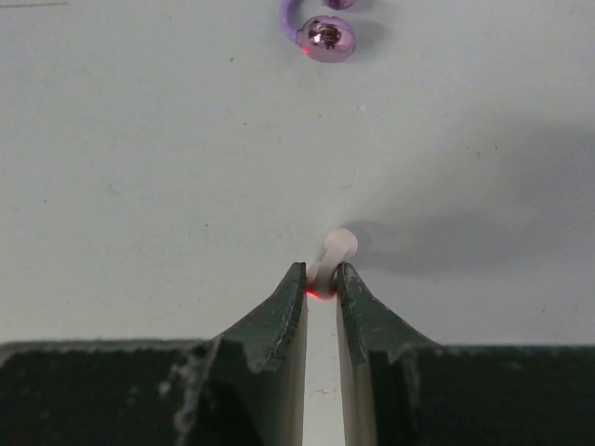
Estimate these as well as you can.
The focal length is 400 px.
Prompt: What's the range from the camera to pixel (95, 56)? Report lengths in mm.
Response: Pixel (95, 56) sits about 131 mm away.

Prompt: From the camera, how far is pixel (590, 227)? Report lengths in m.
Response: The camera is 0.180 m from pixel (590, 227).

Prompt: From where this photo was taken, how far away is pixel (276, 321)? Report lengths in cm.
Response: Estimated at 9.0 cm.

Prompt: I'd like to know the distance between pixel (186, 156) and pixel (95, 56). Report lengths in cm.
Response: They're about 4.1 cm apart.

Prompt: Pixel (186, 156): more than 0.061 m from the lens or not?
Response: yes

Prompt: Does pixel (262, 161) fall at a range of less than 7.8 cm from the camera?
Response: no

